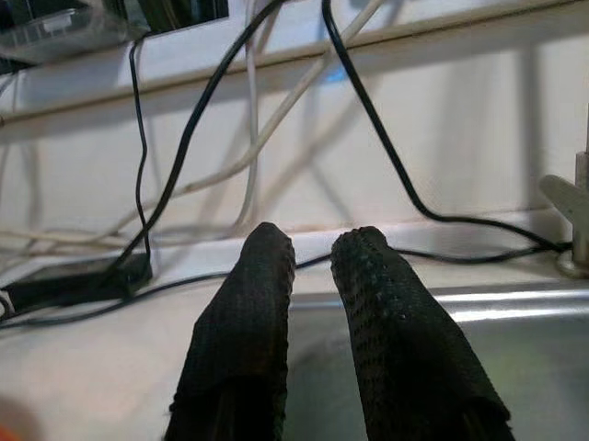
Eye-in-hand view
<question>Which is more close to camera, point (427, 108) or point (200, 352)?
(A) point (200, 352)
(B) point (427, 108)</question>
<answer>(A) point (200, 352)</answer>
<question>So how far away from us is point (139, 404) in this picture?
(A) 107 mm
(B) 211 mm
(C) 150 mm</question>
<answer>(B) 211 mm</answer>
<question>Say whether point (586, 73) is located less than 200 mm from the camera that shot this.
(A) Yes
(B) No</question>
<answer>(B) No</answer>
<question>Estimate how far from the lens point (479, 277) is.
(A) 582 mm
(B) 293 mm</question>
<answer>(B) 293 mm</answer>
<question>How much distance separates the camera from point (68, 23)?
(A) 65 mm
(B) 301 mm
(C) 139 mm</question>
<answer>(B) 301 mm</answer>
